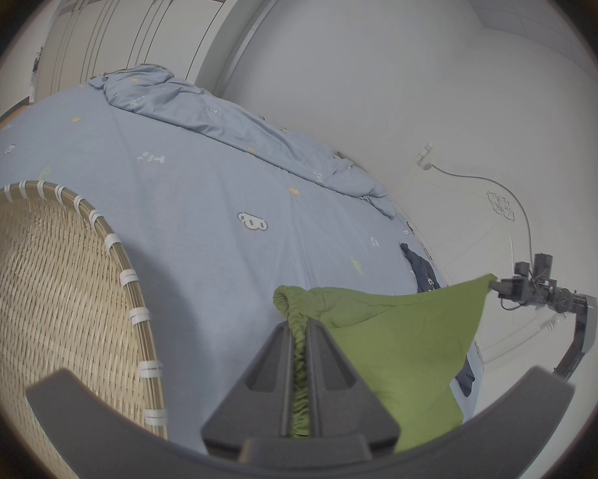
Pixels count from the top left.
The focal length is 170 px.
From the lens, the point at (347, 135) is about 140.3 centimetres away.
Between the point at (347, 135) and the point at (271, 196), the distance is 145.9 centimetres.
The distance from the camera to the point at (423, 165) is 105.0 centimetres.
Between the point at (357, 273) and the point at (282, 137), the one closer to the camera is the point at (357, 273).
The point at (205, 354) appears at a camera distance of 12.6 centimetres.
